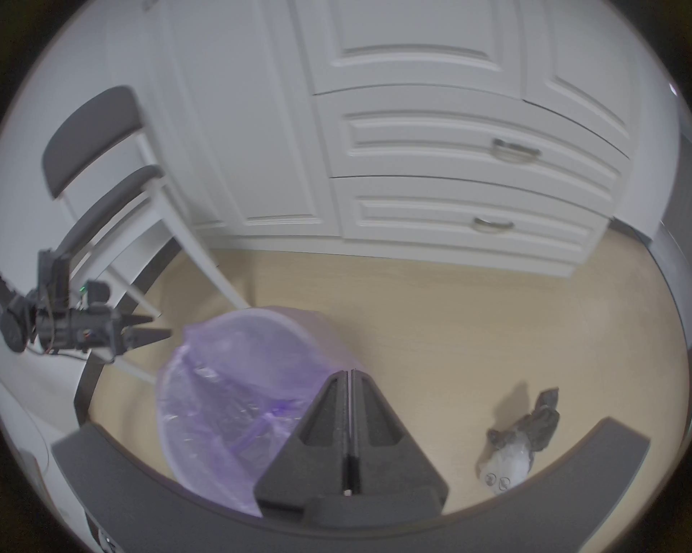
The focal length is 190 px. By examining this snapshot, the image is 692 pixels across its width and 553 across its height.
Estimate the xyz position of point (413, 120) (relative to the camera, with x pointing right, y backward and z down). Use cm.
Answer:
(12.6, -27.5, -29.2)

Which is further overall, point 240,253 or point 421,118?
point 240,253

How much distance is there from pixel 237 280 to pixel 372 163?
57.6 centimetres

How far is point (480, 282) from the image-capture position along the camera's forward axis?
0.47 meters

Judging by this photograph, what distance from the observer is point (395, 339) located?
40.7 cm

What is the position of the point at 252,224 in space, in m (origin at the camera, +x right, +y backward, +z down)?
(-0.321, -0.589, -0.182)

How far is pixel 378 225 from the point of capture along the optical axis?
481 mm

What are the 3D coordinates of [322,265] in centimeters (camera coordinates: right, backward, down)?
(-7.6, -60.5, -3.9)

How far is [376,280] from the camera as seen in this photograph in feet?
1.74

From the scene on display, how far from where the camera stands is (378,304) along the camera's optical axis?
47.8 cm

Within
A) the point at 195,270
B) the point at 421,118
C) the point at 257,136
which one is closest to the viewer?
the point at 421,118

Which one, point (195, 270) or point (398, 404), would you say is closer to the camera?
point (398, 404)

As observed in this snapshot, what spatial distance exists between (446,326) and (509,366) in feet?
0.59

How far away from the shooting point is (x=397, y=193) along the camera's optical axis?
39.9 centimetres

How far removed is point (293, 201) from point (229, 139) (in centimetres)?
24.6

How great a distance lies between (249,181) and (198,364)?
1.565 ft

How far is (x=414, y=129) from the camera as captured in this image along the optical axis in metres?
0.29

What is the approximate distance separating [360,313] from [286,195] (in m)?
0.37

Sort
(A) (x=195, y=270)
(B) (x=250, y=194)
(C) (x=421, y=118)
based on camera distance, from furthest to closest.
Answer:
(A) (x=195, y=270), (B) (x=250, y=194), (C) (x=421, y=118)

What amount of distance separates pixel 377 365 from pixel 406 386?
75mm

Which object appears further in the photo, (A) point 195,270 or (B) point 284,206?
(A) point 195,270

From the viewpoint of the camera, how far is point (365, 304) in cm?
48.2

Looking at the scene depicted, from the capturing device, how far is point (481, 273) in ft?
1.59
